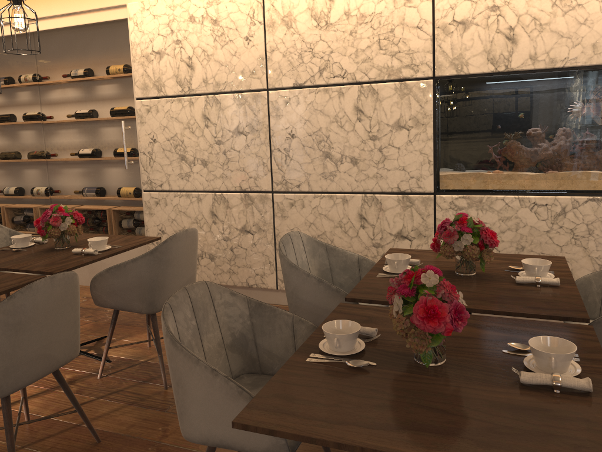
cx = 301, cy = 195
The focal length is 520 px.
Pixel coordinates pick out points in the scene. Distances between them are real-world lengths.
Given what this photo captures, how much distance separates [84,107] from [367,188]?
107 inches

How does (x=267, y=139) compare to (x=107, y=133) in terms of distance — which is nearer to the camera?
(x=267, y=139)

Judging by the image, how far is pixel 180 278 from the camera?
3026 mm

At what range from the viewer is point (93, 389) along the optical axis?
2.95 metres

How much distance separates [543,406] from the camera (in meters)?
1.29

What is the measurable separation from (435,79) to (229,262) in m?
2.17

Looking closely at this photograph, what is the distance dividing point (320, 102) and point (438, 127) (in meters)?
0.87

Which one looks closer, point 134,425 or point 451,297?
point 451,297

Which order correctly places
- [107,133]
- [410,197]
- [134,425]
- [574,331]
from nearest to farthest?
1. [574,331]
2. [134,425]
3. [410,197]
4. [107,133]

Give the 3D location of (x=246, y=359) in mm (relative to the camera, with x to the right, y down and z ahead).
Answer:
(-218, 649, 2066)

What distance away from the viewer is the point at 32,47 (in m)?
4.87

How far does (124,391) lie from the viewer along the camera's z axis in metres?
2.92

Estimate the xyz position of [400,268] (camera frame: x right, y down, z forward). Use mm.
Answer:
(468, 342, 2460)

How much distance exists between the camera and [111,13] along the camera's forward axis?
4.47 m

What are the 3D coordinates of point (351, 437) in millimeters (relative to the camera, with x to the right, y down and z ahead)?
(115, 553, 1191)

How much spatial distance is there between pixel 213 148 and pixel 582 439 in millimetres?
3481

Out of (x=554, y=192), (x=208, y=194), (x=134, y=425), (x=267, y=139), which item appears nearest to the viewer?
(x=134, y=425)

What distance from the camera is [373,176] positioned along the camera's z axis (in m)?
3.77

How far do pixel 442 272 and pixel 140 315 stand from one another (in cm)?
262

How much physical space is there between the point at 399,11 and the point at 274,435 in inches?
119

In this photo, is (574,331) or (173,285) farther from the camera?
(173,285)

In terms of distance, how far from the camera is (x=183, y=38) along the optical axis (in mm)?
4190

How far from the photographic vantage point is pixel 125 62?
14.7ft
